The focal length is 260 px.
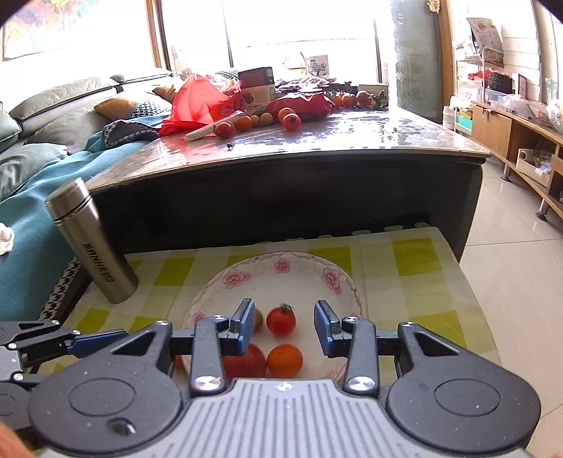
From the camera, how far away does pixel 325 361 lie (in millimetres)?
216

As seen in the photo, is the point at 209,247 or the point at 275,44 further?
the point at 275,44

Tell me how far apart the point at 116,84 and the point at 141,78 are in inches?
13.22

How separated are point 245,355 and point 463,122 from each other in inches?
86.71

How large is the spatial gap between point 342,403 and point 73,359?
387mm

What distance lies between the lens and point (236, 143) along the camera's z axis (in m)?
0.363

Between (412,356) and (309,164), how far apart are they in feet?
0.870

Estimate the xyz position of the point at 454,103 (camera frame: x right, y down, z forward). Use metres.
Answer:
(1.380, -1.144, 1.550)

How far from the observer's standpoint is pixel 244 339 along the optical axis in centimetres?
10.1

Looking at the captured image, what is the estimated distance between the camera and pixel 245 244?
0.390m

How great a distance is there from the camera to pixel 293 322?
243 millimetres

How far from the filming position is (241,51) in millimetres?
2093

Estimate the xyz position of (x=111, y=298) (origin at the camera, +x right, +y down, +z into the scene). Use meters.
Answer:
(-0.260, 0.081, 0.328)

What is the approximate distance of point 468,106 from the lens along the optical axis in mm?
1361

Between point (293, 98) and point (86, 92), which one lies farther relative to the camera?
point (86, 92)

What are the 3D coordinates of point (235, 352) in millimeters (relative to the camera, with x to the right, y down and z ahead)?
(-19, 43, 97)

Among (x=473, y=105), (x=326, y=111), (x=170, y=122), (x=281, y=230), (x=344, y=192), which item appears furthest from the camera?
(x=473, y=105)

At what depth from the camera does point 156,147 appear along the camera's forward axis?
0.492m

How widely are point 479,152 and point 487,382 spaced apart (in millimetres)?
323

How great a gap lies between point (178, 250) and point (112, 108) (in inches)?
44.67

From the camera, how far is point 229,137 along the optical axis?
41.1 centimetres

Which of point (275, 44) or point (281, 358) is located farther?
point (275, 44)

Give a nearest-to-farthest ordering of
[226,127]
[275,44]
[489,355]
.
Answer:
[489,355] → [226,127] → [275,44]
